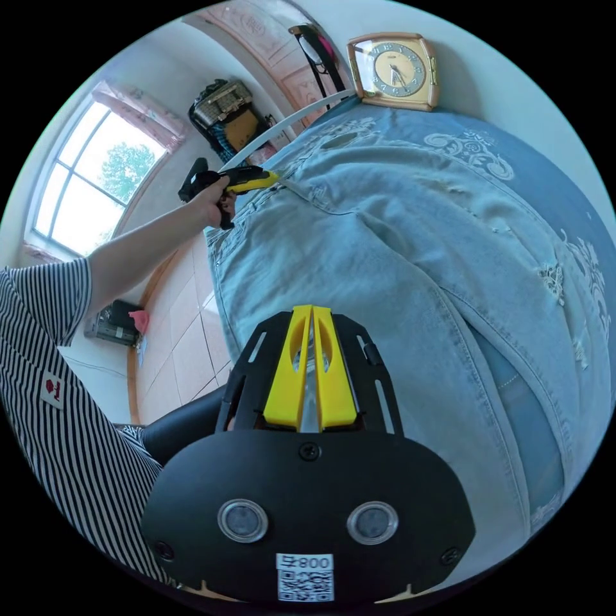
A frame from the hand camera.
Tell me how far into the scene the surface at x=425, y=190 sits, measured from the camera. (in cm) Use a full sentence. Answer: Seen from the camera, the surface at x=425, y=190 lies at a depth of 21 centimetres.
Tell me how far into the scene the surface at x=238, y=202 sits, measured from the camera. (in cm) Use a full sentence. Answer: Seen from the camera, the surface at x=238, y=202 lies at a depth of 44 centimetres.
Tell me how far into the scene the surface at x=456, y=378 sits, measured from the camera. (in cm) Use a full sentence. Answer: Seen from the camera, the surface at x=456, y=378 lies at a depth of 15 centimetres.
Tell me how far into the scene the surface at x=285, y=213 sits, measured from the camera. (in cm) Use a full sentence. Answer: Seen from the camera, the surface at x=285, y=213 lies at a depth of 33 centimetres.
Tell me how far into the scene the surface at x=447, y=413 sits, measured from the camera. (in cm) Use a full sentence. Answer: Seen from the camera, the surface at x=447, y=413 lies at a depth of 14 centimetres.
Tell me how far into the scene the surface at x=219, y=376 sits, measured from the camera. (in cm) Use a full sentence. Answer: Seen from the camera, the surface at x=219, y=376 lies at a depth of 106 centimetres.
